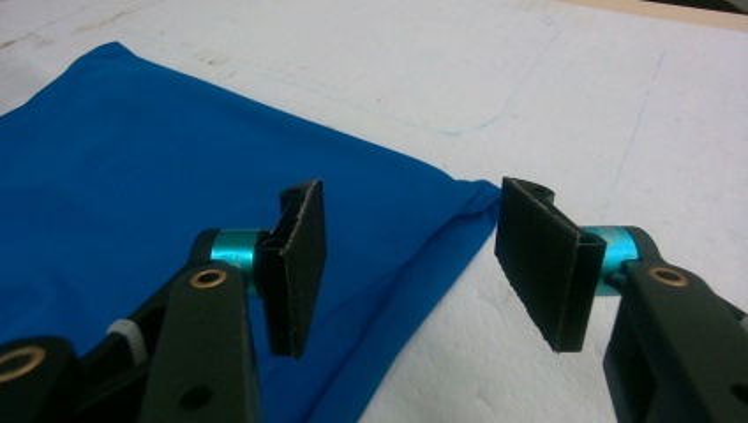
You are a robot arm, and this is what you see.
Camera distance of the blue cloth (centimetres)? 22.8
